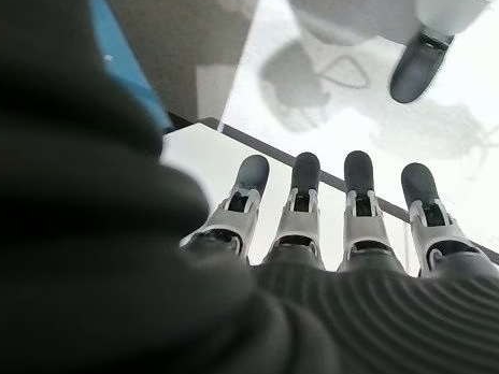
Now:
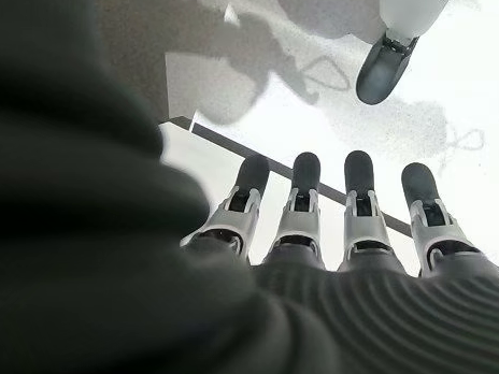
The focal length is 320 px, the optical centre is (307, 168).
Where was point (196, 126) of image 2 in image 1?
[225, 126]
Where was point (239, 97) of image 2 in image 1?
[269, 97]
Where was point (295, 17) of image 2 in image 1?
[327, 15]
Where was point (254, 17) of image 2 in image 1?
[285, 16]
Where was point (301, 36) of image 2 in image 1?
[333, 33]
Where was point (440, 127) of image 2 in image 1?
[479, 126]
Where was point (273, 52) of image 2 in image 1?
[304, 51]
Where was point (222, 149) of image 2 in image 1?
[253, 150]
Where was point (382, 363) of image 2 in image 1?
on the gripper
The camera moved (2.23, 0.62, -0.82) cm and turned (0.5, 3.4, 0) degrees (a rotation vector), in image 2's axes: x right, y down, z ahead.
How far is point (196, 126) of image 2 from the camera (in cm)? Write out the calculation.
In image 1: (225, 126)
Lens distortion: small
Without the rotation = (225, 126) rotated by (-0.5, -3.4, 0) degrees = (205, 128)
Parallax in x = 205 − 196 = 9 px, too small to triangulate
Depth ≈ 65.8 cm
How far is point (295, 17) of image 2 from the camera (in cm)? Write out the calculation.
In image 1: (327, 15)
Lens distortion: small
Without the rotation = (327, 15) rotated by (-0.5, -3.4, 0) degrees = (308, 19)
Parallax in x = 308 − 295 = 13 px
Pixels from centre = 308 − 307 = 1 px
Depth = (focal length × move right − pixels from centre × move ahead) / parallax = (320 × 2.23 − 1 × (-0.82)) / 13 = (713.6 − (-0.82)) / 13 = 714.42 / 13 = 55.0 cm
